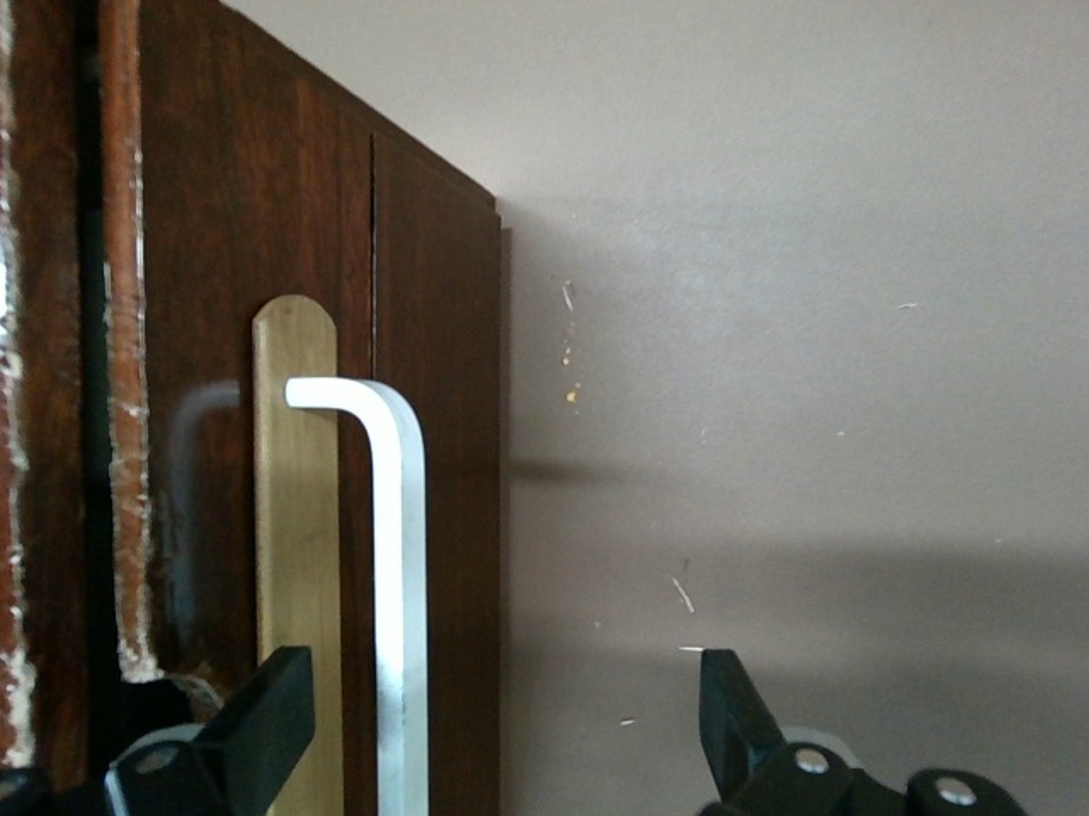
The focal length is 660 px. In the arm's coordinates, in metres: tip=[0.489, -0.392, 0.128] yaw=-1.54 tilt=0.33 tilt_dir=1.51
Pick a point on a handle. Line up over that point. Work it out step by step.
Handle: at (400, 597)
Going straight down, the gripper lands at: (627, 536)
Offset right in the picture ~ -0.020 m
Offset up in the picture ~ 0.020 m (measured in the arm's xy plane; from this camera angle, the point appears below the landing spot)
Picture right, in the arm's axes = (cos(yaw), sin(yaw)) = (cos(-1.54), sin(-1.54)) = (0.031, -1.000)
Picture up, in the arm's axes = (-sin(yaw), cos(yaw)) = (1.000, 0.031)
Move = offset right * picture right + offset up * picture up = -0.020 * (0.031, -1.000) + 0.020 * (1.000, 0.031) = (0.019, 0.021) m
Target = tip + move = (0.489, -0.392) + (0.019, 0.021) = (0.508, -0.371) m
Length of the move = sqrt(0.019**2 + 0.021**2) = 0.028 m
Already lined up (within 0.02 m)? 0.028 >= 0.02, so no
